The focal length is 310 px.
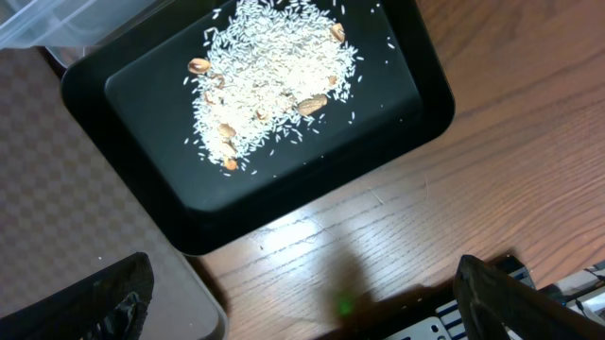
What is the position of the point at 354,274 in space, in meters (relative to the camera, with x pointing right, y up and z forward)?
(0.060, -0.118, 0.340)

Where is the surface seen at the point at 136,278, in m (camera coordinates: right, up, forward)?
(-0.047, -0.032, 0.088)

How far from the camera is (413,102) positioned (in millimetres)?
280

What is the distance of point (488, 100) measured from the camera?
0.283 metres

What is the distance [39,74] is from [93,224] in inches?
5.85

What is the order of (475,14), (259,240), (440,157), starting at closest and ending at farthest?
1. (475,14)
2. (440,157)
3. (259,240)

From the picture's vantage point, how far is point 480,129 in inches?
11.46

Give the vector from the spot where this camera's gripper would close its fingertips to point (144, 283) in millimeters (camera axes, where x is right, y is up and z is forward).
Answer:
(-47, 0, -3)

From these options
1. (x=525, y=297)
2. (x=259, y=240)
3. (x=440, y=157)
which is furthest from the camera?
(x=259, y=240)

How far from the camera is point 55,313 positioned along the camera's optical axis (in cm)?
6.0

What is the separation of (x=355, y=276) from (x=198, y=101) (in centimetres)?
24.6

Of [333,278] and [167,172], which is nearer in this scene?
[167,172]

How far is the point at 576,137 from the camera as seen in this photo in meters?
0.295

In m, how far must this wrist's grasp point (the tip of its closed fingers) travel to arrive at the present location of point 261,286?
0.270

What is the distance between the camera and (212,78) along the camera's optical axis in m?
0.269

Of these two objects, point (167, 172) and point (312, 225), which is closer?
point (167, 172)

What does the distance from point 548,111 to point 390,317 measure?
27.2cm

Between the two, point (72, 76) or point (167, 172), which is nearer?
point (72, 76)

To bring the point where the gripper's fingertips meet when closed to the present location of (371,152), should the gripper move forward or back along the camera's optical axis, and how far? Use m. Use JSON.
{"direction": "forward", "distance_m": 0.191}

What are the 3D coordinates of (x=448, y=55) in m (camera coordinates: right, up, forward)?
(0.132, 0.100, 0.270)

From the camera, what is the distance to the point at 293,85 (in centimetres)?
27.2

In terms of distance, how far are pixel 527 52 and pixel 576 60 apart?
46mm

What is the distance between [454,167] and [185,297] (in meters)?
0.318

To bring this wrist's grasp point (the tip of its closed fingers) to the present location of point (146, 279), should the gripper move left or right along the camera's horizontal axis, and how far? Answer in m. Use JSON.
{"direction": "left", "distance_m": 0.047}

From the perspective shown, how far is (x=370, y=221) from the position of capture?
0.320m

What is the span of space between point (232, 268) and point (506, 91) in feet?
1.066

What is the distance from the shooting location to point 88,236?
0.316 meters
